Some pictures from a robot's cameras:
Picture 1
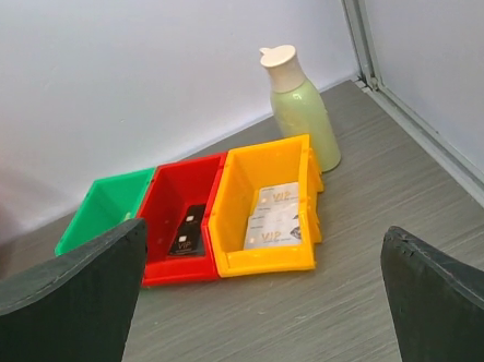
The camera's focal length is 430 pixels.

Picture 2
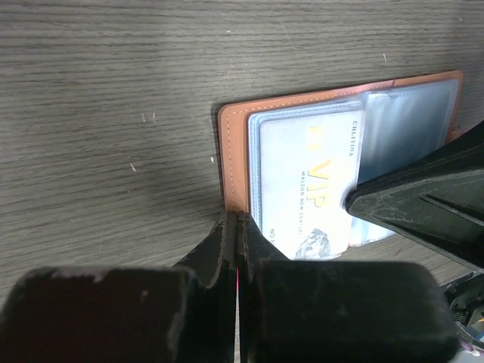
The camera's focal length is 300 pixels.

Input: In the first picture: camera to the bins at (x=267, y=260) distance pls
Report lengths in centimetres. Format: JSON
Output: {"value_cm": 49}
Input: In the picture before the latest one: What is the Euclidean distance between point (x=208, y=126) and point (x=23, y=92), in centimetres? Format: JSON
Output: {"value_cm": 31}
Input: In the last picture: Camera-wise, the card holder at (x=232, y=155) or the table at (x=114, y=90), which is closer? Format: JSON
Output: {"value": "table"}
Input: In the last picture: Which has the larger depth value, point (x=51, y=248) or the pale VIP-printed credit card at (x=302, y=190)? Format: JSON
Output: {"value": "pale VIP-printed credit card at (x=302, y=190)"}
